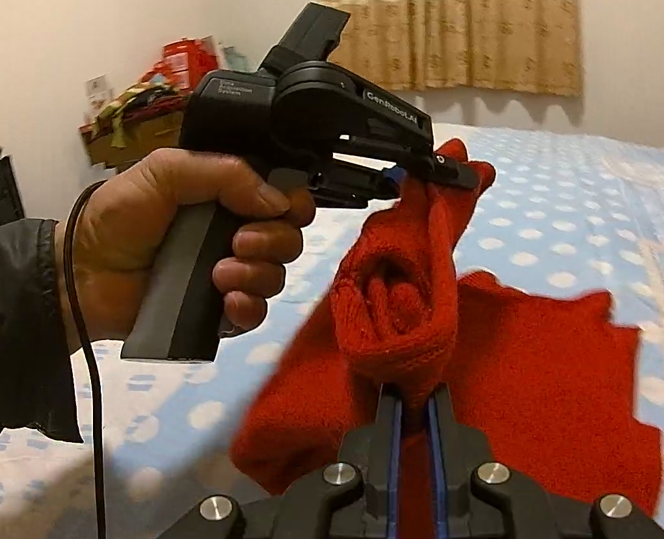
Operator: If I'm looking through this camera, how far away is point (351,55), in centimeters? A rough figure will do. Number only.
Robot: 212
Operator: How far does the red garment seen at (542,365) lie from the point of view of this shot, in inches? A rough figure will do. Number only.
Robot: 9
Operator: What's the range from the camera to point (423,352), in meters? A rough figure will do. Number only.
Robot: 0.11
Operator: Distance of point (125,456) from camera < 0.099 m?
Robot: nope
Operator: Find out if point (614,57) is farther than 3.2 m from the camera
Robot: nope
